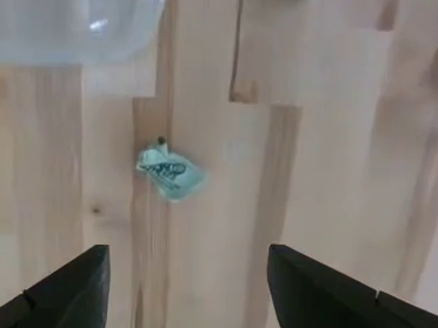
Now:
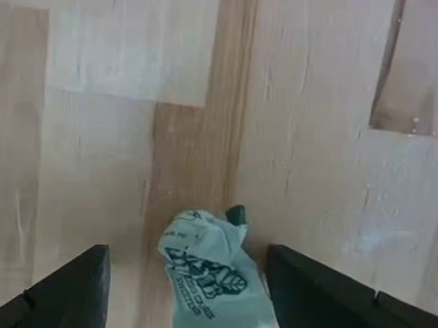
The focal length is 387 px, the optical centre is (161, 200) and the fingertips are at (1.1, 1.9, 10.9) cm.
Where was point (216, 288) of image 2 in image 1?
[173, 175]
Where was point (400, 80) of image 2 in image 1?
[240, 78]
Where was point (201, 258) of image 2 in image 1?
[158, 164]
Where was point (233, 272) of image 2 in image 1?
[175, 164]
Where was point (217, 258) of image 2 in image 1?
[165, 161]
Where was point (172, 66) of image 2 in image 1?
[138, 80]
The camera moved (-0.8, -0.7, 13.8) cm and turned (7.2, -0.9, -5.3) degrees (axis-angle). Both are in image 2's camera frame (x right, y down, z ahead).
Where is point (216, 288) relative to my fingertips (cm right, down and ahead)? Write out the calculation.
Match in image 1: (173, 175)
Lens distortion: small
Corrected for the turn = (173, 175) rotated by (-7.2, 0.9, 5.3) degrees = (179, 225)
Disparity in y = 225 - 288 = -63 px
Pixels from centre = 225 - 200 = 25 px
Depth = (focal length * move down - pixels from centre * move ahead) / disparity = (387 * (-0.7) - 25 * 13.8) / (-63) = (-270.9 - 345) / (-63) = -615.9 / (-63) = 9.8 cm
Right of the camera = (x - centre x) * depth / focal length = (216 - 161) * 9.8 / 387 = 1.4 cm
Down from the camera = (y - centre y) * depth / focal length = (288 - 200) * 9.8 / 387 = 2.2 cm
Offset = (right, down, depth) - fingertips = (1.4, 2.2, 9.8) - (1.1, 1.9, 10.9) = (0.3, 0.3, -1.1) cm
Between the fingers? yes
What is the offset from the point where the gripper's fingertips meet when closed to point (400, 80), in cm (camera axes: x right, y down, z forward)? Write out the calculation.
Match in image 1: (240, 78)
Lens distortion: small
Corrected for the turn = (240, 78) rotated by (-7.2, 0.9, 5.3) degrees = (252, 137)
Disparity in x = 252 - 400 = -148 px
Pixels from centre = 252 - 161 = 91 px
Depth = (focal length * move right - pixels from centre * move ahead) / disparity = (387 * (-0.8) - 91 * 13.8) / (-148) = (-309.6 - 1255.8) / (-148) = -1565.4 / (-148) = 10.6 cm
Right of the camera = (x - centre x) * depth / focal length = (400 - 161) * 10.6 / 387 = 6.5 cm
Down from the camera = (y - centre y) * depth / focal length = (80 - 200) * 10.6 / 387 = -3.3 cm
Offset = (right, down, depth) - fingertips = (6.5, -3.3, 10.6) - (1.1, 1.9, 10.9) = (5.4, -5.2, -0.3) cm
Between the fingers? no
